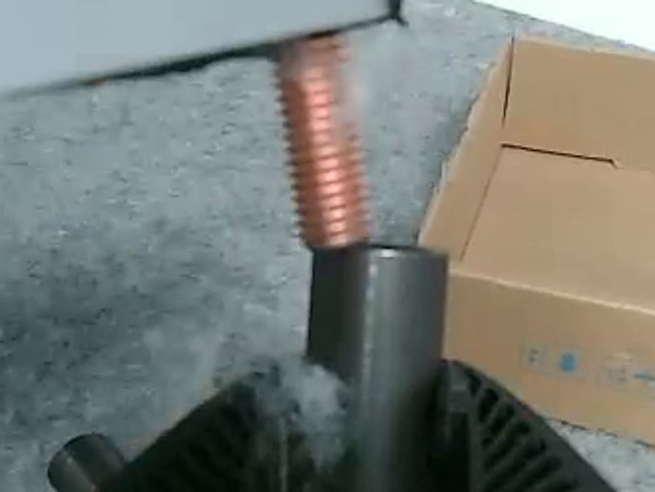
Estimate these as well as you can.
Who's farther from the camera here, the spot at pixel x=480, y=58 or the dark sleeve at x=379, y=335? spot at pixel x=480, y=58
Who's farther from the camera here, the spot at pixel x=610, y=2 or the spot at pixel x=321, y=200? spot at pixel x=610, y=2
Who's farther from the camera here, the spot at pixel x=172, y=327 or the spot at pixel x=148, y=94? spot at pixel x=148, y=94
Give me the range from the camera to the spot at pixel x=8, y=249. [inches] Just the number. 13.1
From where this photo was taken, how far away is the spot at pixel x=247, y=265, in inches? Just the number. 12.7
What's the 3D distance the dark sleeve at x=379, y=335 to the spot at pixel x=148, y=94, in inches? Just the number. 12.9
